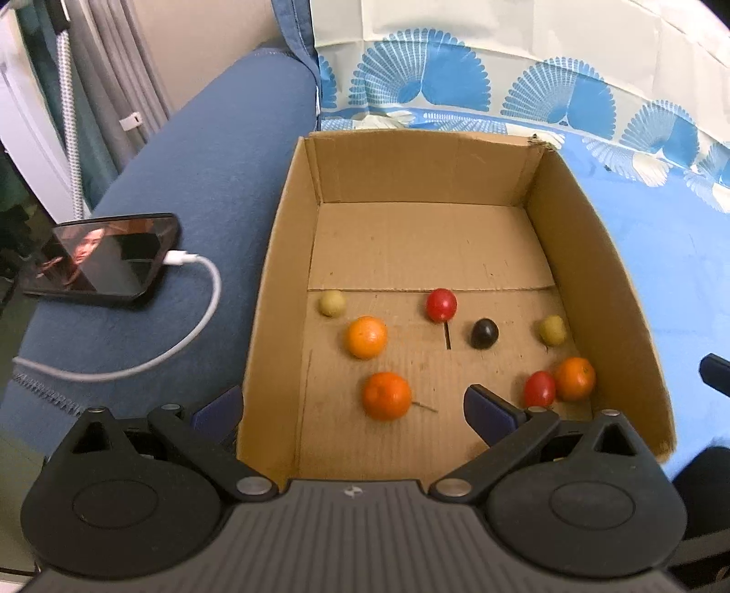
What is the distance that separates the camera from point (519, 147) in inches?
12.40

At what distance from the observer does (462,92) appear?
51.3 centimetres

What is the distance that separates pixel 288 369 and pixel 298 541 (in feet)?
0.71

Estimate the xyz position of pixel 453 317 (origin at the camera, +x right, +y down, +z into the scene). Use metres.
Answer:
(0.093, 0.011, 0.317)

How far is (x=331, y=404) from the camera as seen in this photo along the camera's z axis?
27.4cm

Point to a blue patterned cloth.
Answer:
(662, 256)

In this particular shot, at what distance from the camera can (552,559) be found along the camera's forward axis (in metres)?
0.04

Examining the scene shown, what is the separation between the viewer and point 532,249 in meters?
0.35

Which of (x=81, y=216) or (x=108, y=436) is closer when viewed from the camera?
(x=108, y=436)

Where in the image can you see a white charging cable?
[201, 319]

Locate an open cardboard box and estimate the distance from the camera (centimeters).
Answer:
(292, 256), 28.7 centimeters

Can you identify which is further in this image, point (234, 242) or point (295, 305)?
point (295, 305)

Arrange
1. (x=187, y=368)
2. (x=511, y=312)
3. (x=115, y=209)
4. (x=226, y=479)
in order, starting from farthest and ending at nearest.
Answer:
(x=511, y=312) → (x=115, y=209) → (x=187, y=368) → (x=226, y=479)

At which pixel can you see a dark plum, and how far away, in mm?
[484,333], 284 mm

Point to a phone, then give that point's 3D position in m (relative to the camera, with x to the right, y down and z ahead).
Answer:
[101, 260], at (-0.185, -0.032, 0.193)

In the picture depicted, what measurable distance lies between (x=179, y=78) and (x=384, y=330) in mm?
910

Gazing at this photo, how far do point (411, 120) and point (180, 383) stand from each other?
1.855 ft

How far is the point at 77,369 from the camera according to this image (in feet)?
0.52

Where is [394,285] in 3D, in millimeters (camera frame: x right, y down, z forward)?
(37, -20, 338)

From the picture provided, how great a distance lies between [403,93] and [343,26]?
16.8cm

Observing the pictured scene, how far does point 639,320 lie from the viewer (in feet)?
0.62

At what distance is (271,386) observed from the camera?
0.22m
